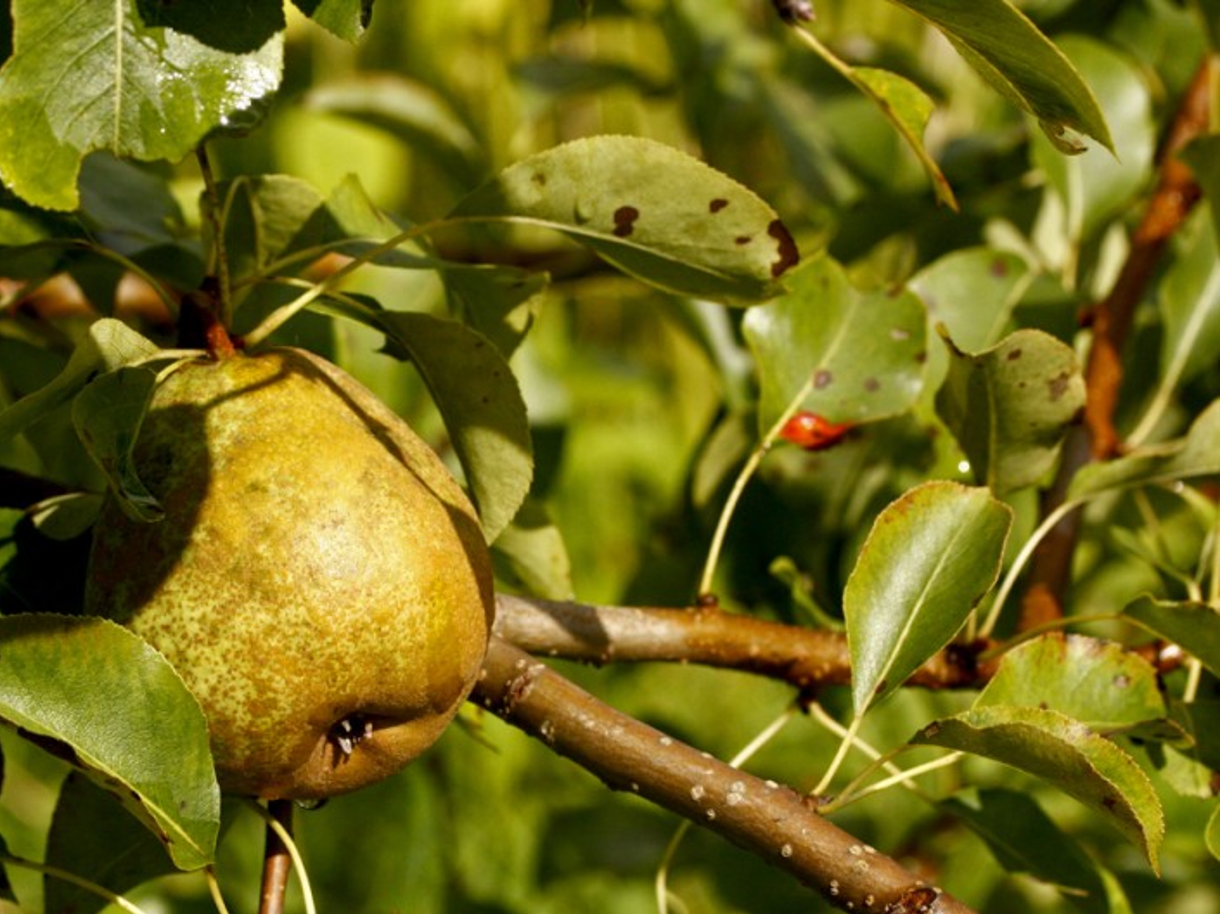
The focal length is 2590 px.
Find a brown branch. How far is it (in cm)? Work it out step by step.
Position in the image: (705, 643)
Endpoints: (494, 622), (988, 674)
Span in the image = sqrt((988 - 494)**2 + (674 - 622)**2) = 497 px
Real span ~ 9.8 cm
Distance = focal length * real span / span in the image = 2590 * 9.8 / 497 = 51.1 cm
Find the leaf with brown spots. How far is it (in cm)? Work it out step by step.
Position in the image: (644, 217)
Endpoints: (492, 179), (796, 258)
Span in the image = sqrt((796 - 492)**2 + (258 - 179)**2) = 314 px
Real span ~ 5.4 cm
Distance = focal length * real span / span in the image = 2590 * 5.4 / 314 = 44.5 cm
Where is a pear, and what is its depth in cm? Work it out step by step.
Position in the image: (300, 572)
Endpoints: (206, 360), (386, 776)
Span in the image = sqrt((386 - 206)**2 + (776 - 360)**2) = 453 px
Real span ~ 7.3 cm
Distance = focal length * real span / span in the image = 2590 * 7.3 / 453 = 41.7 cm
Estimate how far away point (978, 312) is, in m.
0.585
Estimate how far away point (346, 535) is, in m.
0.410
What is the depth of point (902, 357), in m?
0.544
